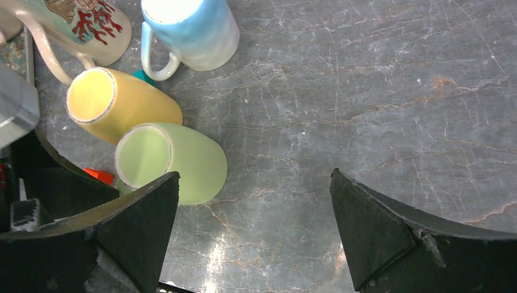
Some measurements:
**If the blue mug located at (x=192, y=24) and the tall cream mug located at (x=113, y=102) swapped places, which one would move leftward in the picture, the blue mug located at (x=192, y=24) or the tall cream mug located at (x=113, y=102)? Return JSON.**
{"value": "the blue mug"}

**If this photo were rotated 90 degrees counterclockwise, would the tall cream mug located at (x=113, y=102) be above or below the blue mug located at (x=192, y=24)? Return JSON.**
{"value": "below"}

